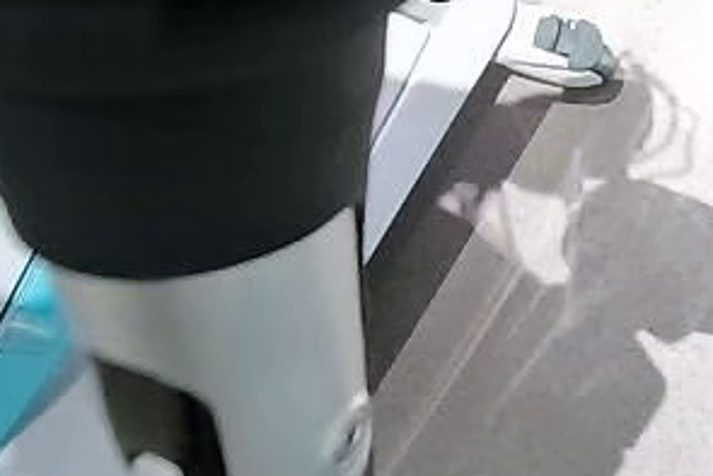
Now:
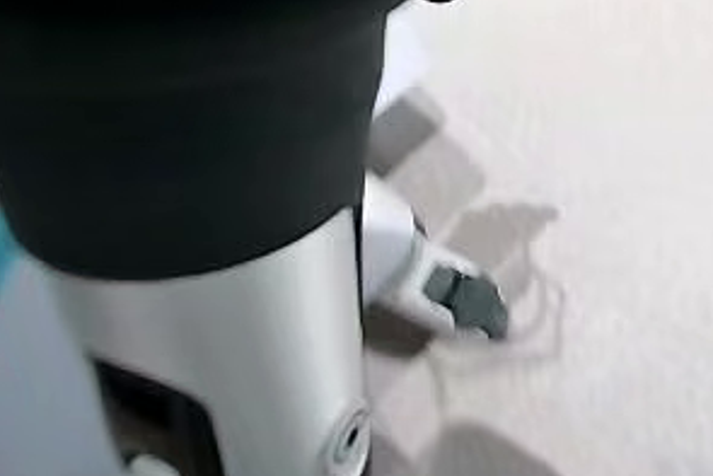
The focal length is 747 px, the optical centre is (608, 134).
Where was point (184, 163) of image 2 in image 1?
on the gripper
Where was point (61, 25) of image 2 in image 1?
on the gripper
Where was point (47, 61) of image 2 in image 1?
on the gripper
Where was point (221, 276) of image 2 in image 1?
on the gripper
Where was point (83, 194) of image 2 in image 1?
on the gripper
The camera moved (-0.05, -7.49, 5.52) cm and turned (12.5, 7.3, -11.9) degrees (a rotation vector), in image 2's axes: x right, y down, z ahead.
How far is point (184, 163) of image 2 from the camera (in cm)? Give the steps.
In image 1: it moves with the camera, so can't triangulate
Depth by eye ~ 5.5 cm
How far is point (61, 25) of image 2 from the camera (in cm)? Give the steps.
In image 1: it moves with the camera, so can't triangulate
Depth by eye ~ 4.7 cm
